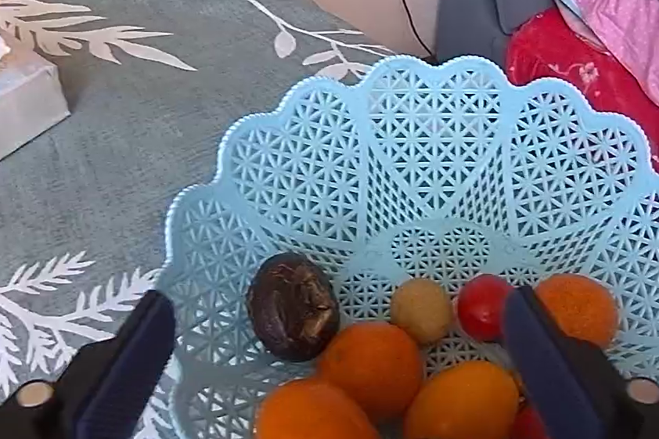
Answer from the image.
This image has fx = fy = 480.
[request] If this photo were flipped left to right, would the dark brown wrinkly fruit @ 293,309 appear to the left or right of the small greenish-brown fruit @ 419,302?
[reply] right
[request] Listing the dark brown wrinkly fruit @ 293,309 and the small greenish-brown fruit @ 419,302 by position from left to right, someone accidentally reversed the order. Which ended up last, the small greenish-brown fruit @ 419,302 or the dark brown wrinkly fruit @ 293,309?
[reply] the dark brown wrinkly fruit
